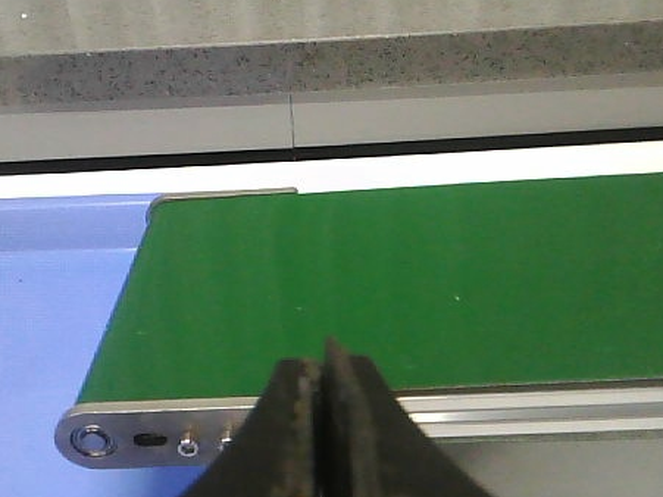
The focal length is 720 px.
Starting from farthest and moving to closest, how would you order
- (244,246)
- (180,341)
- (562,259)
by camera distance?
1. (244,246)
2. (562,259)
3. (180,341)

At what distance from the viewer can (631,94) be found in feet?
1.787

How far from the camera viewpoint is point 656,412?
25.9cm

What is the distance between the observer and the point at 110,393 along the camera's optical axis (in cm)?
26.0

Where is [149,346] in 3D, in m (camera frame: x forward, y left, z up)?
(0.281, 0.071, -0.038)

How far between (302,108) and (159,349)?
1.002 ft

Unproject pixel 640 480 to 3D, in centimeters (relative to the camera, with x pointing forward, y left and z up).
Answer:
(28.4, -11.8, -8.9)

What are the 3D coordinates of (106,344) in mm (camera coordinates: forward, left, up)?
(283, 88, -38)

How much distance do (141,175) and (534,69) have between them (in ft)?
0.994

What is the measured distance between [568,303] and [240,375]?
0.433 ft

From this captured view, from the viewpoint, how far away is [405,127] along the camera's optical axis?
557 millimetres

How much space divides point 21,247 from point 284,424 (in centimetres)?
42.2

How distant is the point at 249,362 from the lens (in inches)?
10.71

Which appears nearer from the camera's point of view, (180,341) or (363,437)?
(363,437)

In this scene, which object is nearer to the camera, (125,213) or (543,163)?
(125,213)

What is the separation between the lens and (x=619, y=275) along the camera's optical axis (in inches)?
11.96

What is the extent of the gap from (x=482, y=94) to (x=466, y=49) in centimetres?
4.0

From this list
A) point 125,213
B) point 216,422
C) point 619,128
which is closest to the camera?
point 216,422

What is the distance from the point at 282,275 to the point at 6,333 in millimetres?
179

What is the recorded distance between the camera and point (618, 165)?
1.732 ft

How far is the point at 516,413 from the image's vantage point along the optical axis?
258 millimetres

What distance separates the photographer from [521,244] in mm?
326

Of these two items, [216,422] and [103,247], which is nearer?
[216,422]
